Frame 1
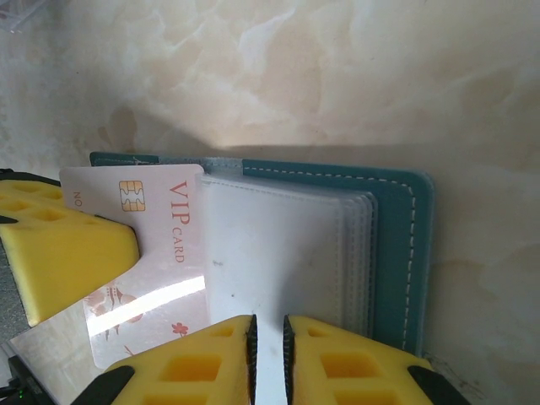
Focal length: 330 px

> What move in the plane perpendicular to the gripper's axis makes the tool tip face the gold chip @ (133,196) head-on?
Left 50 millimeters; up 24 millimeters.
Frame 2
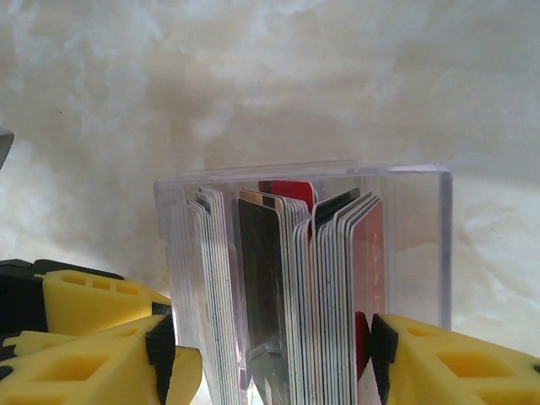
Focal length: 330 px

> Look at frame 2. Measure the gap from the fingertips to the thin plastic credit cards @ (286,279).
16 millimeters.
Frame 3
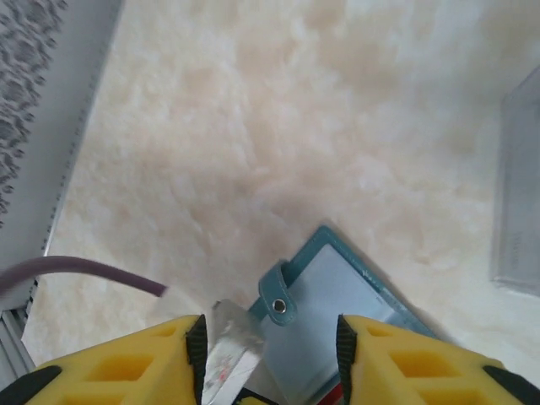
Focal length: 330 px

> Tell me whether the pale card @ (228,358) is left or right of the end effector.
Left.
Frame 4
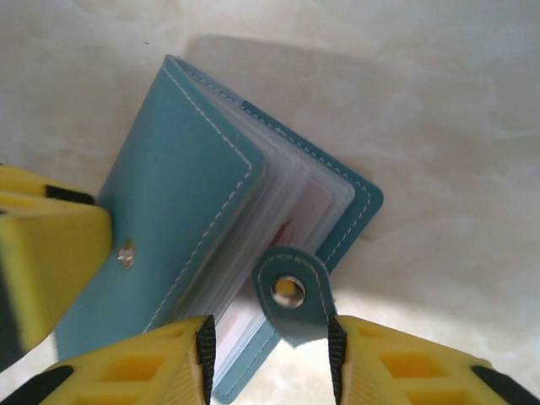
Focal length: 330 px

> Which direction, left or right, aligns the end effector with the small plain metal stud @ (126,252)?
Left.
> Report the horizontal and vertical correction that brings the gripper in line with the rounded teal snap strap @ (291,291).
Right 6 millimeters; up 7 millimeters.
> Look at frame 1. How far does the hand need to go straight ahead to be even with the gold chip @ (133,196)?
40 millimeters.
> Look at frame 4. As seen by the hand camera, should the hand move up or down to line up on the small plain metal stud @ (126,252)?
Up.
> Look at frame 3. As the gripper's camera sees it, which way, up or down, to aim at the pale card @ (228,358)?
Down.
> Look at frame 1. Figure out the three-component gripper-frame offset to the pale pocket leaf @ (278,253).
Right 2 millimeters; up 22 millimeters; forward 7 millimeters.
